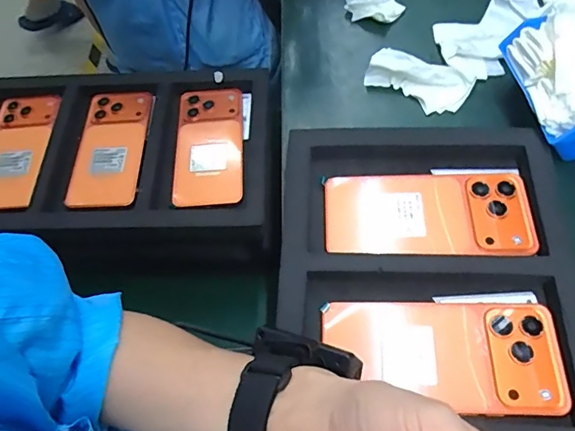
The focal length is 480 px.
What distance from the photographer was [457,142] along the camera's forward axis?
415mm

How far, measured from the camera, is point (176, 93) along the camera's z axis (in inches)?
22.81

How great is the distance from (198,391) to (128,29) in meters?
0.69

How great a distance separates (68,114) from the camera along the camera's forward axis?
57.6 centimetres

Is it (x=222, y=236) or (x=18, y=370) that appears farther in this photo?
(x=222, y=236)

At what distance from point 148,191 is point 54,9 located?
1.27m

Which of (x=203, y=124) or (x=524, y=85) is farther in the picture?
(x=203, y=124)

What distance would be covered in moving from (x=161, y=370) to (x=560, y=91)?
0.37 metres

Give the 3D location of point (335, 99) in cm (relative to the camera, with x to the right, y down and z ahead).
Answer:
(5.0, -11.9, 49.0)

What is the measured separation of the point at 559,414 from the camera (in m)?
0.31

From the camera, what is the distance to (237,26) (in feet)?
2.50

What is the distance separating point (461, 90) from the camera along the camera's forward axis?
464mm

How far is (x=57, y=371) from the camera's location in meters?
0.27

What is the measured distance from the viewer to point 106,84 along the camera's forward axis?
585 millimetres

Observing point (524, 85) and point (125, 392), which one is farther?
point (524, 85)

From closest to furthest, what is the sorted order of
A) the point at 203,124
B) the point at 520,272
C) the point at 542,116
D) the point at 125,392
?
the point at 125,392 < the point at 520,272 < the point at 542,116 < the point at 203,124

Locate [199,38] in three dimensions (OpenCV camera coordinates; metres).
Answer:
(-0.138, -0.277, 0.745)

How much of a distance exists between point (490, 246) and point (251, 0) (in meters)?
0.59

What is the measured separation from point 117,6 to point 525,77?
612 millimetres

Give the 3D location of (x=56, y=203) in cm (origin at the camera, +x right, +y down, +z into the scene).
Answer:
(-24.6, -1.2, 50.8)

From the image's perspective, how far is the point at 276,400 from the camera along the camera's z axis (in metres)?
0.25

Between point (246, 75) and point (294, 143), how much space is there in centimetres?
19.2

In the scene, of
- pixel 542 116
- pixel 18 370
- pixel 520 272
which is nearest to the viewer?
pixel 18 370
